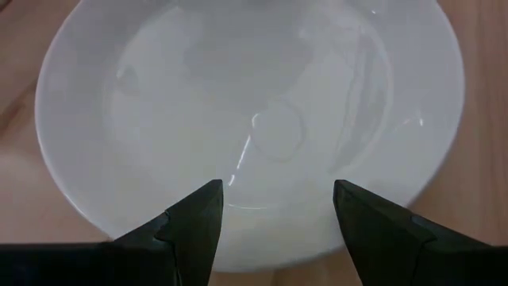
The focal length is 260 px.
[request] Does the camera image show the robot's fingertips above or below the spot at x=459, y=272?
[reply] Above
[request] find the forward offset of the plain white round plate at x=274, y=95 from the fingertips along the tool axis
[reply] Approx. 0.052 m
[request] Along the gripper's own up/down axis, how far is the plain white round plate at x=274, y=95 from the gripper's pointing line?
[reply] 0.032 m up
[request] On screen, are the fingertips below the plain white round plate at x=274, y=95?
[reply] Yes
